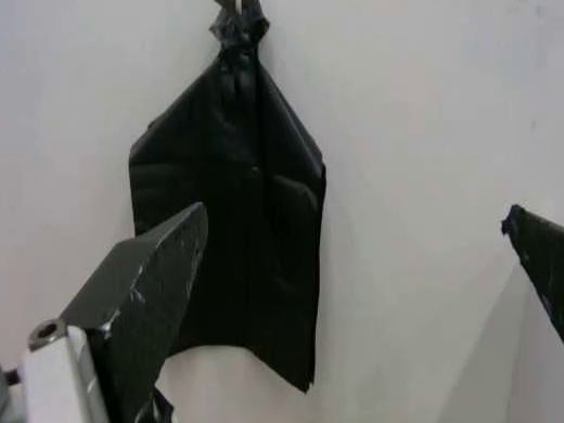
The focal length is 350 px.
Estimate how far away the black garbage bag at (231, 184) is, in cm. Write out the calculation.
Actual size: about 27.2 cm
Edge pixels: (130, 179), (324, 190)
Size in the image = sqrt((324 - 130)^2 + (190 - 179)^2) = 194 px
Depth = focal length * actual size / size in the image = 350 * 27.2 / 194 = 49.1 cm
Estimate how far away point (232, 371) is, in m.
0.609
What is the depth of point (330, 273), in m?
0.578
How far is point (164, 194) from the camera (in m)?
0.509
